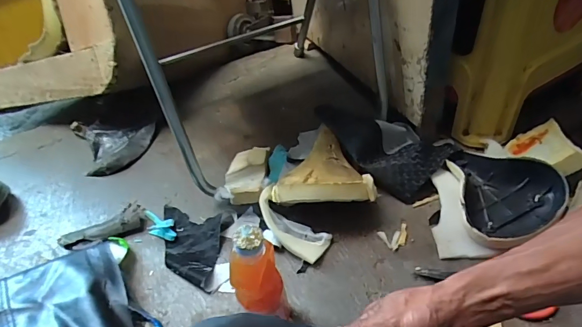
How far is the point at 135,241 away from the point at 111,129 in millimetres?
336

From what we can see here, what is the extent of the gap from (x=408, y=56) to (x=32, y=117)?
120.2 cm

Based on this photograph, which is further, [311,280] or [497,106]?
[497,106]

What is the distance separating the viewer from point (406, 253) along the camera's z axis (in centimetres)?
65.4

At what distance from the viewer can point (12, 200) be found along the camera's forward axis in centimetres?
83.4

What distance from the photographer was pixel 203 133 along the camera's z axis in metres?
0.878

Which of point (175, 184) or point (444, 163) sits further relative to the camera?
point (175, 184)

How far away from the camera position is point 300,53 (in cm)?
110.9

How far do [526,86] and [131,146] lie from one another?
83.2 centimetres

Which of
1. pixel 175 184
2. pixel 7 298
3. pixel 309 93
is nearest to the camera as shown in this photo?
pixel 7 298

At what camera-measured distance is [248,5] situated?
1193 millimetres

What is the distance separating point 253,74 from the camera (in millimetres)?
1091

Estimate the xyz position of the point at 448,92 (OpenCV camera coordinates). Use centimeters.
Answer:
(30.7, -13.9, 76.2)

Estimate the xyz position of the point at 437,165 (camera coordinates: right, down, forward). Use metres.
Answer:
(0.282, 0.005, 0.748)

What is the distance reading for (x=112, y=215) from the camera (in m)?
0.786

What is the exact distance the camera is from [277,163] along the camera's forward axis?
800 millimetres

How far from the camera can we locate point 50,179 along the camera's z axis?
34.29 inches

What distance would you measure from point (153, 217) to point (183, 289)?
17.6cm

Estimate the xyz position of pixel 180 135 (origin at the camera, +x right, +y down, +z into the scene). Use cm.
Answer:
(-19.7, -5.0, 69.0)

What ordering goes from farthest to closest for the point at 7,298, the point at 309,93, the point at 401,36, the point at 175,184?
the point at 309,93
the point at 175,184
the point at 401,36
the point at 7,298

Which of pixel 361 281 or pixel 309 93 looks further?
pixel 309 93

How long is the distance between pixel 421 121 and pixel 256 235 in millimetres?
490

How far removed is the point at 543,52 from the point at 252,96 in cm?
63.6
